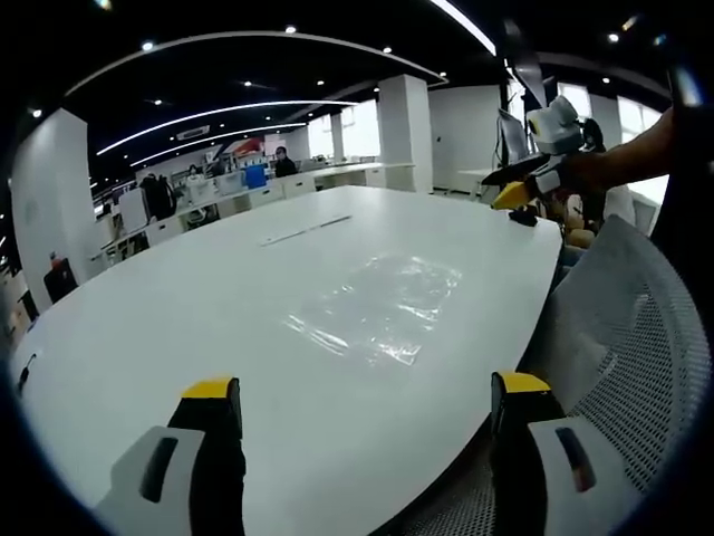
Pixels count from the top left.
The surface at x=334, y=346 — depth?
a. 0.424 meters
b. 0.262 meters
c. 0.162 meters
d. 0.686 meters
b
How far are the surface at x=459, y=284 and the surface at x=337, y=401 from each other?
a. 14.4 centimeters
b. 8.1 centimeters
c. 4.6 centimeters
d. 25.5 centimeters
d
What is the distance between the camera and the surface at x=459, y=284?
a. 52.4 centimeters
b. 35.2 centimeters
b
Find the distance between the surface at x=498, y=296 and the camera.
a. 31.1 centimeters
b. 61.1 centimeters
a
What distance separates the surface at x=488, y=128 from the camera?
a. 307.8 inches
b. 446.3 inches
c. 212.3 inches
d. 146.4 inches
d
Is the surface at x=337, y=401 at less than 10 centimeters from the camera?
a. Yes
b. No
b
